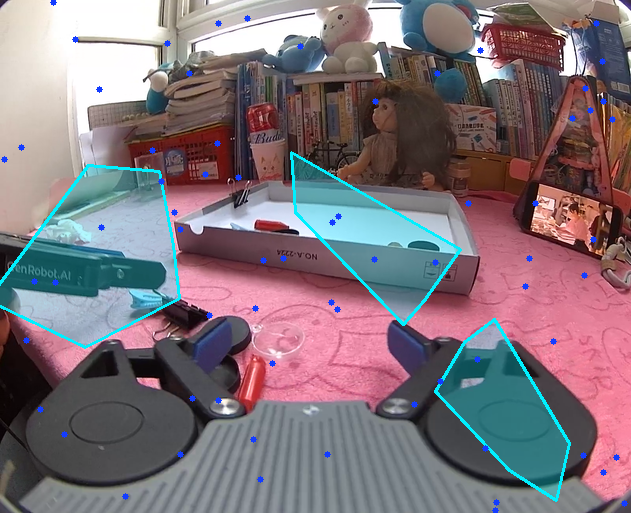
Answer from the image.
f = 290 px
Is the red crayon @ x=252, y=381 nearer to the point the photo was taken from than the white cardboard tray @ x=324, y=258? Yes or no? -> Yes
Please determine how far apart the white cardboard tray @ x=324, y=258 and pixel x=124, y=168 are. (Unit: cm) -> 82.7 centimeters
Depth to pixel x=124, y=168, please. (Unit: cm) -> Its depth is about 75.6 centimeters.
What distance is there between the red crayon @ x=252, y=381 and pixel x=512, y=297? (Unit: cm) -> I'd say 21.7 centimeters.
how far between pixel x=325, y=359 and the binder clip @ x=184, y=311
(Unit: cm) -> 10.2 centimeters or so.
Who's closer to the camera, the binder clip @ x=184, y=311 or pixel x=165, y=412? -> It looks like pixel x=165, y=412 is nearer.
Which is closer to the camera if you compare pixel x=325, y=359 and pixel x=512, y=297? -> That's pixel x=325, y=359.
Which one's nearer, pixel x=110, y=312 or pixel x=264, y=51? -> That's pixel x=110, y=312.
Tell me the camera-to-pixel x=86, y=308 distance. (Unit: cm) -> I'd say 21.0 centimeters.
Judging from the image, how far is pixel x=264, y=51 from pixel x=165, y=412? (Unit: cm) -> That's roughly 78.1 centimeters.
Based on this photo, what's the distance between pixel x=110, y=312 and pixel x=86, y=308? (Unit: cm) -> Around 3.6 centimeters, point to point.
